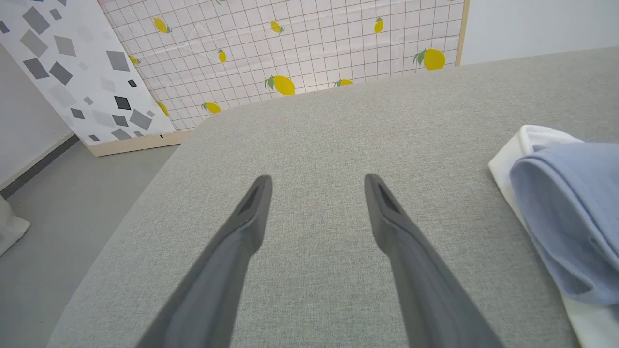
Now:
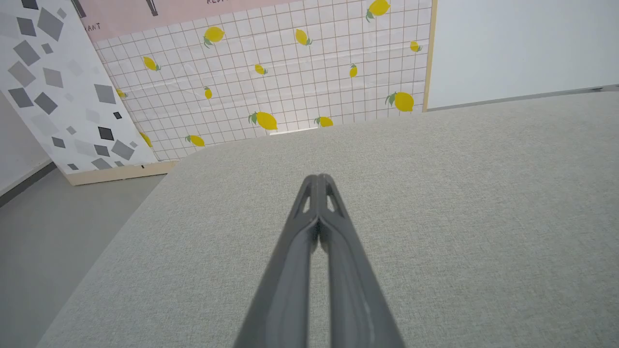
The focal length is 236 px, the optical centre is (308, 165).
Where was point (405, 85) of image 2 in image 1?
[436, 41]
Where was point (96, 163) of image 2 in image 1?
[116, 133]
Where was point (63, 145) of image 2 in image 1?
[82, 116]
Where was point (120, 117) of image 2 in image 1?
[135, 85]
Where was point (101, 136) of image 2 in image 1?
[118, 106]
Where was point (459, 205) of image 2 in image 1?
hidden
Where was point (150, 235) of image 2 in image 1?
[172, 197]
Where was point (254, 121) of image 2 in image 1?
[271, 85]
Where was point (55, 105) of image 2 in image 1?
[70, 75]
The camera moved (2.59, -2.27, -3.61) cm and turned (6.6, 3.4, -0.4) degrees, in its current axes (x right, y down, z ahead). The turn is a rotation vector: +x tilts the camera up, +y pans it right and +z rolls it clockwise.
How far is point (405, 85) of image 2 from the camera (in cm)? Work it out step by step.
In image 1: (436, 41)
Lens distortion: small
Without the rotation = (436, 41) rotated by (-6.6, -3.4, 0.4) degrees = (413, 78)
Parallax in x = 413 - 405 = 8 px, too small to triangulate
Depth by eye ≈ 95.8 cm
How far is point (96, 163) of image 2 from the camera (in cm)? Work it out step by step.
In image 1: (116, 133)
Lens distortion: too large to triangulate
Depth by eye ≈ 116.2 cm
